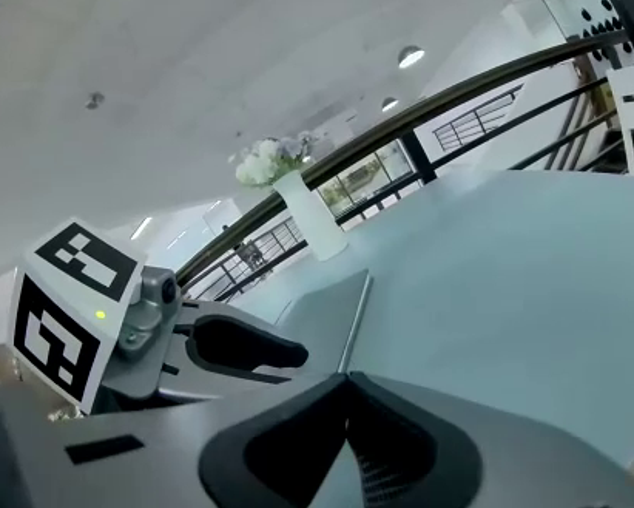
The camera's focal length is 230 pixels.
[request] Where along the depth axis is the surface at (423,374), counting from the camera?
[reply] 151 millimetres
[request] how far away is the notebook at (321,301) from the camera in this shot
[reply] 357 millimetres
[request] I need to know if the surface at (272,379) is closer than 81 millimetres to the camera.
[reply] no
